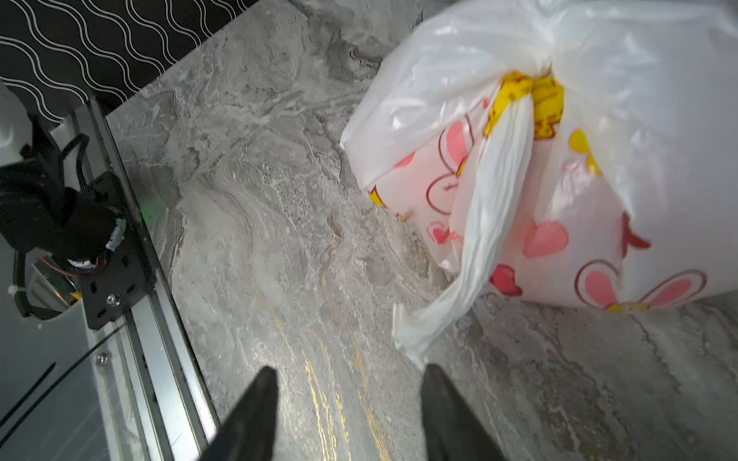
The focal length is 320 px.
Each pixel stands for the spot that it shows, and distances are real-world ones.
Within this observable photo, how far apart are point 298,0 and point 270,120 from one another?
24.1 centimetres

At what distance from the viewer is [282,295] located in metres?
0.296

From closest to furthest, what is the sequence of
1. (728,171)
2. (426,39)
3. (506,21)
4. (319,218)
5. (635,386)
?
(728,171) → (506,21) → (426,39) → (635,386) → (319,218)

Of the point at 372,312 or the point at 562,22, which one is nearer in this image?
the point at 562,22

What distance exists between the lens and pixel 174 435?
0.878 feet

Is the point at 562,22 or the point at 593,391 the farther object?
the point at 593,391

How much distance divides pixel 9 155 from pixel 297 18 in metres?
0.386

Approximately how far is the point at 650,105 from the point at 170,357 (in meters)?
0.369

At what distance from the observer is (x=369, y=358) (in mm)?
260

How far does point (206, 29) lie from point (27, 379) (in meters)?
0.541

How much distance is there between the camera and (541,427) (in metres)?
0.224

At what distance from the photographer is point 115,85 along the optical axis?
0.513 metres

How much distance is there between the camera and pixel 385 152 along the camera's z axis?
0.623 feet

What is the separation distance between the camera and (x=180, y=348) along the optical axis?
29.7 centimetres

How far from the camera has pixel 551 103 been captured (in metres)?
0.143

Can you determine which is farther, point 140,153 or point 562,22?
point 140,153

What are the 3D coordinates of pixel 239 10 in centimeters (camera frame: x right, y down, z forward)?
(-24.7, -39.2, 56.6)

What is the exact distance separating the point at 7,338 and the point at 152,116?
298mm

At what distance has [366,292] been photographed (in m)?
0.281

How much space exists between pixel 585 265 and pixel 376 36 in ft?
1.228

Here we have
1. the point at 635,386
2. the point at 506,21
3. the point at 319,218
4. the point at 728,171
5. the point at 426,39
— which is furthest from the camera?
the point at 319,218

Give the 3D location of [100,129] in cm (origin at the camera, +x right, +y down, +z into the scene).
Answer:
(-41.3, -14.5, 45.8)

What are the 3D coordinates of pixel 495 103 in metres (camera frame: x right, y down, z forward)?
(0.058, -0.055, 0.147)
